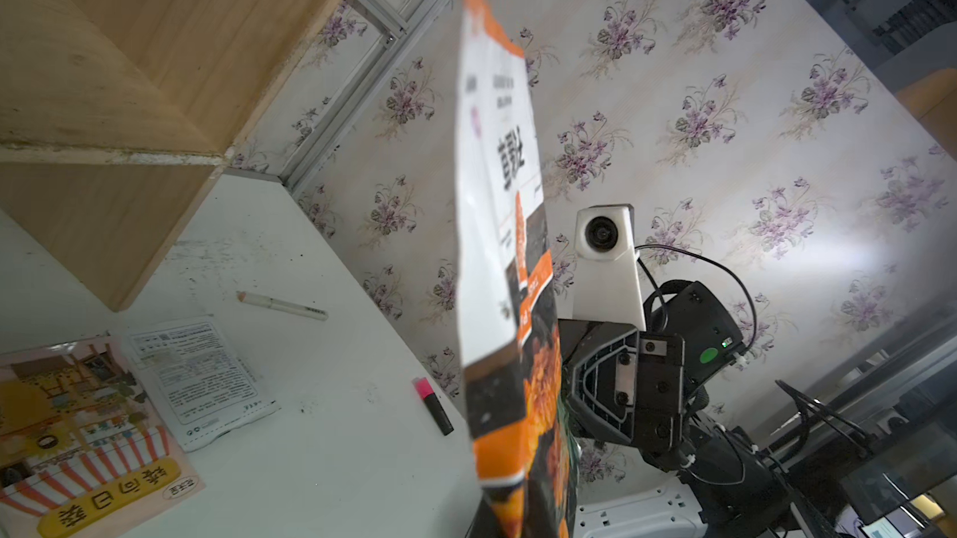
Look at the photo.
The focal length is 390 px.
How much does the white leaflet measure along its longest side? 139 millimeters
For this image, determine the depth of the pink-striped packet. 317 millimeters
farther from camera: the bag or the pencil? the pencil
What distance separates the pink-striped packet at (76,447) from the white leaflet at (202,382)? 112 millimeters
